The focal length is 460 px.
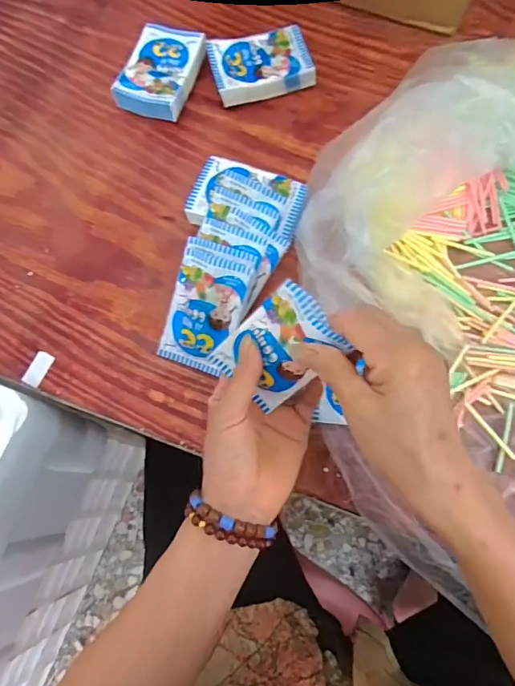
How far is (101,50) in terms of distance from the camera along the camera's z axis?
0.543 meters

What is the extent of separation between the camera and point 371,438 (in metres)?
0.267

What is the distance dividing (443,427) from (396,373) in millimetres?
43

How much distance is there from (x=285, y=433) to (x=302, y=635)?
198 mm

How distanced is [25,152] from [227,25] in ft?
0.918

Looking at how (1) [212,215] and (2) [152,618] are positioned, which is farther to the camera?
(1) [212,215]

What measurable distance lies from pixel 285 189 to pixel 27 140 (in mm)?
296

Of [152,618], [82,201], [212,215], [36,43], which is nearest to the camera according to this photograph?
[152,618]

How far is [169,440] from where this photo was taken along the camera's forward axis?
0.409 metres

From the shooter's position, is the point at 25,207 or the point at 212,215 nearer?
the point at 212,215

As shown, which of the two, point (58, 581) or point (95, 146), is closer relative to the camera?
point (95, 146)

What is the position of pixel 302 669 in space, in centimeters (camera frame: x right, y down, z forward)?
(3.7, 26.6, 37.1)

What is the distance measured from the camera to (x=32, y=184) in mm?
491

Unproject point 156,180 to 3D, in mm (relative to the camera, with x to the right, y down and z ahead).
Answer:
(-108, -173, 488)

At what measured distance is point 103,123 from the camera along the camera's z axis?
509 mm

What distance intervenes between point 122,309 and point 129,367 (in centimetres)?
5.9

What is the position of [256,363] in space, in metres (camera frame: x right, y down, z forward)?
(-0.001, 0.015, 0.329)

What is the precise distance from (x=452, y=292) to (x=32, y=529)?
492 mm

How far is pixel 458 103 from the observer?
36.6cm

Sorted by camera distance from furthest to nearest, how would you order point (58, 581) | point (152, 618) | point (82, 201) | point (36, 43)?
1. point (58, 581)
2. point (36, 43)
3. point (82, 201)
4. point (152, 618)

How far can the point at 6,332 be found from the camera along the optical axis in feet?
1.455

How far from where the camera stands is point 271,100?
511 mm

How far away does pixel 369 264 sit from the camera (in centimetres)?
37.9
